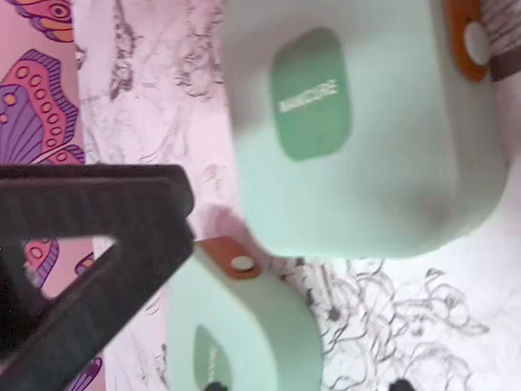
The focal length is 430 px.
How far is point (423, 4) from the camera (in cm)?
11.9
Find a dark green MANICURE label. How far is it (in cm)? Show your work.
Position in the image: (309, 64)
Edge pixels: (302, 35), (318, 155)
Span in the image = √((318 − 302)² + (155 − 35)²) = 121 px
Physical span ≈ 4.0 cm
Depth = focal length × physical span / span in the image = 430 × 4.0 / 121 = 14.2 cm
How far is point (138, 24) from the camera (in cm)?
33.2
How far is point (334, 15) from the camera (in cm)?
14.0
